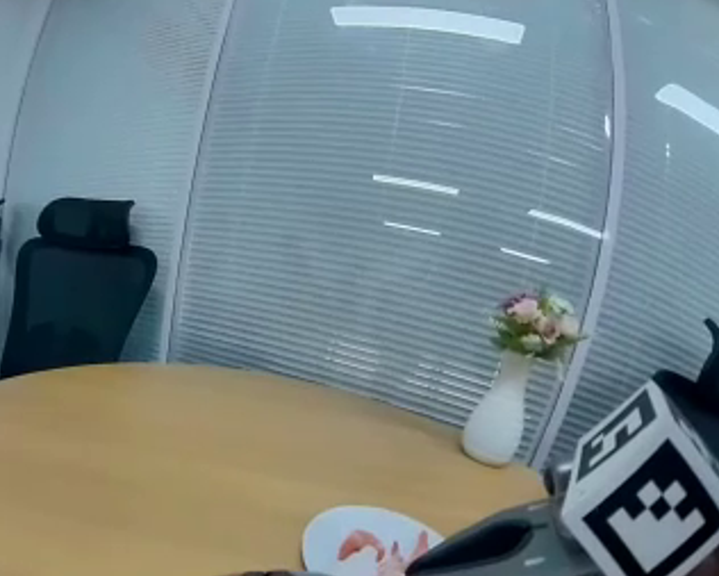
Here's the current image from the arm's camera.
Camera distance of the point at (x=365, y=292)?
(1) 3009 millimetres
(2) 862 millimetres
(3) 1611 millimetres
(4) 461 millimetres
2
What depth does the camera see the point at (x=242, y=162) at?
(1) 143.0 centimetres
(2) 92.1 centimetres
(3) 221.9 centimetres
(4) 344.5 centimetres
2
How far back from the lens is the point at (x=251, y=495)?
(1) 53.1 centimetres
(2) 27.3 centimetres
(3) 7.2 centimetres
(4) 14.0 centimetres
2
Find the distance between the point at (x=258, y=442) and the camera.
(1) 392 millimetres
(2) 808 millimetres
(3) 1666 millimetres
1
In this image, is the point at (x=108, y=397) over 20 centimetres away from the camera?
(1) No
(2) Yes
2
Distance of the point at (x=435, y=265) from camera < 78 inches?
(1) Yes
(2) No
1
